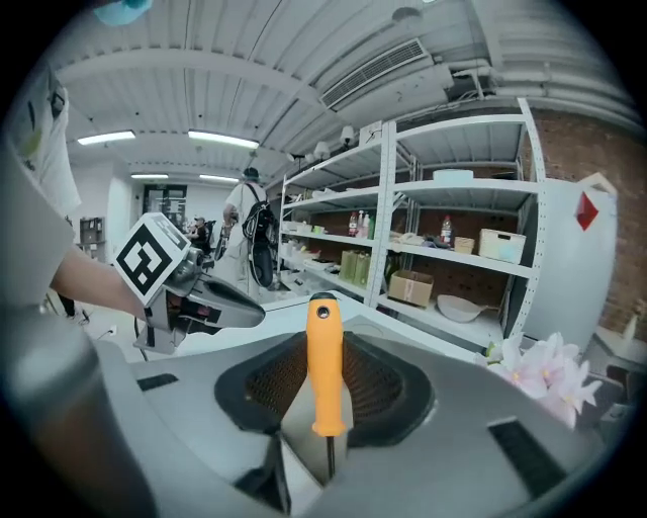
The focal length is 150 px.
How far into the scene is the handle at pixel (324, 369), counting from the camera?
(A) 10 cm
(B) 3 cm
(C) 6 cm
(A) 10 cm
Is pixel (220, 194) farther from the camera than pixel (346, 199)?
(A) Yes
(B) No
(A) Yes
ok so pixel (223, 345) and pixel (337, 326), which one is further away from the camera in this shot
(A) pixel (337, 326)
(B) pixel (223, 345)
(B) pixel (223, 345)
